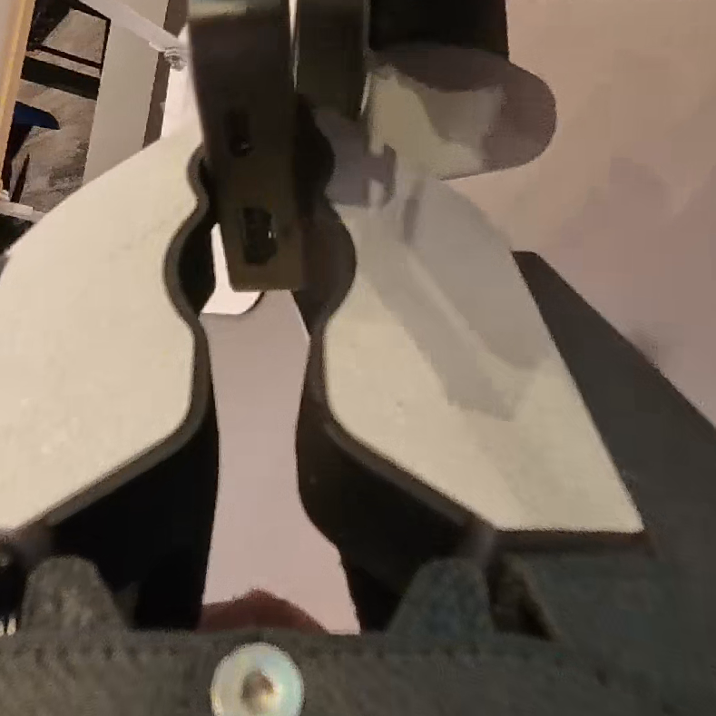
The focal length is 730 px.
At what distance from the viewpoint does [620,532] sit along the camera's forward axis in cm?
7.1

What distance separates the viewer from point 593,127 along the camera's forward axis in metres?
0.268

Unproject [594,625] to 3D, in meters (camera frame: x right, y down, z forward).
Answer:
(0.017, 0.019, 0.065)

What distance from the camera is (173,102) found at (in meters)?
0.520

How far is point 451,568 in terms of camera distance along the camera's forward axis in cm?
6.6

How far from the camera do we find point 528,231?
288mm

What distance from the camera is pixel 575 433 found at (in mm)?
78

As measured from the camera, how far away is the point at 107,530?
2.73 inches

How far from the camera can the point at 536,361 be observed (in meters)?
0.084

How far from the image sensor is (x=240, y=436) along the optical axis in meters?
0.428
